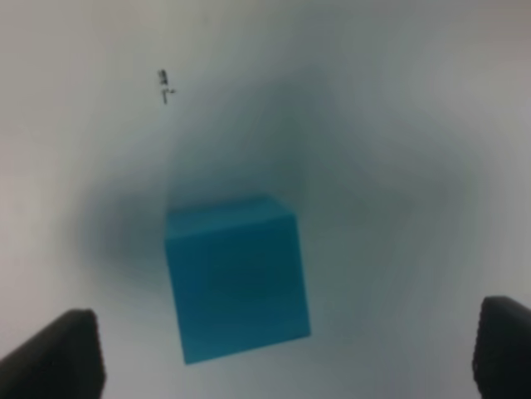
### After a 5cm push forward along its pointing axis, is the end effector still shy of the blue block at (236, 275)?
no

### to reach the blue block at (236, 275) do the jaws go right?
no

